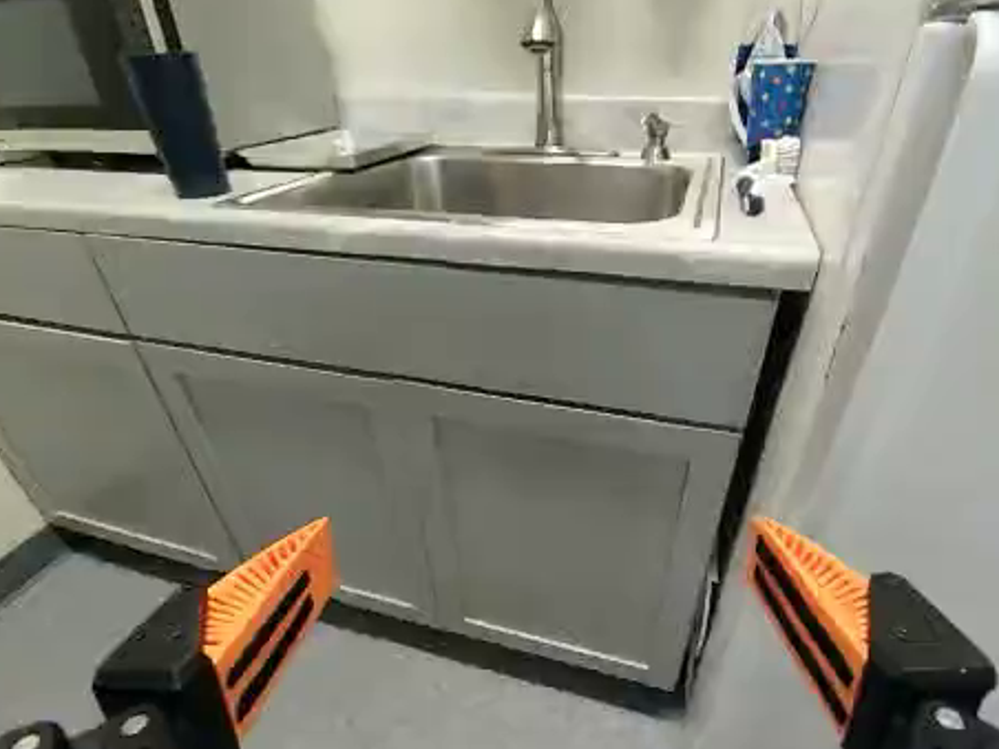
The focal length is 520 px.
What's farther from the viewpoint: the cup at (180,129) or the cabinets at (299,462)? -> cabinets
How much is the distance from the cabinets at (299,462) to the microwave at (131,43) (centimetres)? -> 63.8
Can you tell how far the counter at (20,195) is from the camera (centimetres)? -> 75.2
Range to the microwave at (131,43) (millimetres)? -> 718
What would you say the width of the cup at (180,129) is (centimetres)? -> 7.5
